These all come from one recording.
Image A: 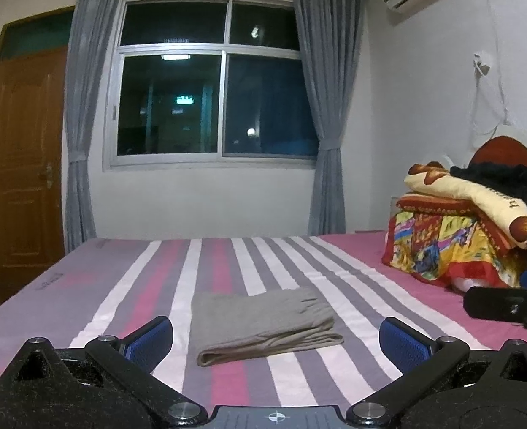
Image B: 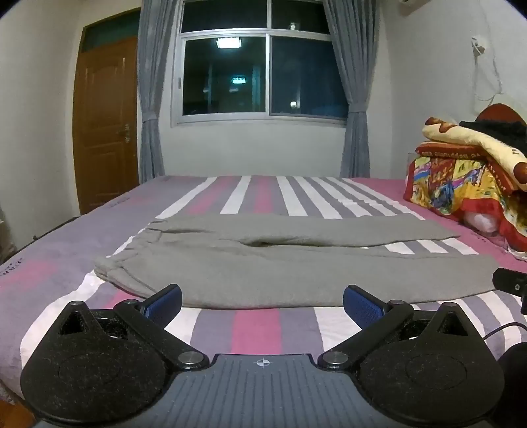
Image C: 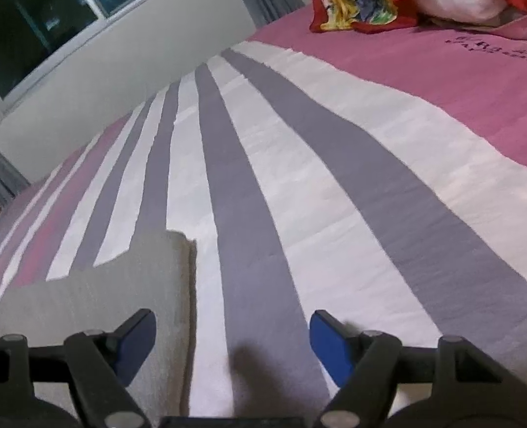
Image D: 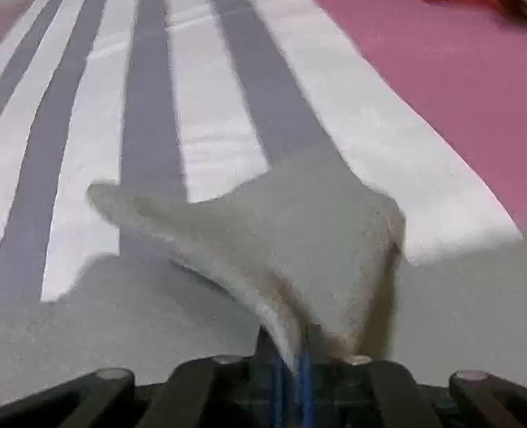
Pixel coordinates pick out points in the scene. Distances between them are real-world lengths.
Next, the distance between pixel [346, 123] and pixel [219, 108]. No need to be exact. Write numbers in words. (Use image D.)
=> one hundred ten millimetres
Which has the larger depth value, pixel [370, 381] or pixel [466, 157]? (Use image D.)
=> pixel [466, 157]
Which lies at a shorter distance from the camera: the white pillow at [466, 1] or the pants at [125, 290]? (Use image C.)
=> the pants
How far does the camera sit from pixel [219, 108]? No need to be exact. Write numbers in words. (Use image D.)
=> four hundred sixteen millimetres
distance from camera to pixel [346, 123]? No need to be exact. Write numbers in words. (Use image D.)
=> three hundred sixty-four millimetres
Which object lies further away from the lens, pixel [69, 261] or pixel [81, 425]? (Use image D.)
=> pixel [69, 261]
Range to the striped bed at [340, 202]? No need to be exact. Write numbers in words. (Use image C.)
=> two hundred forty-two millimetres
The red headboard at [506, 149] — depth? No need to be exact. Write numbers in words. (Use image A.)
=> one thousand twelve millimetres
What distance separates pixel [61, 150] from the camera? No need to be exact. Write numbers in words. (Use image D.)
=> four hundred twenty-seven millimetres
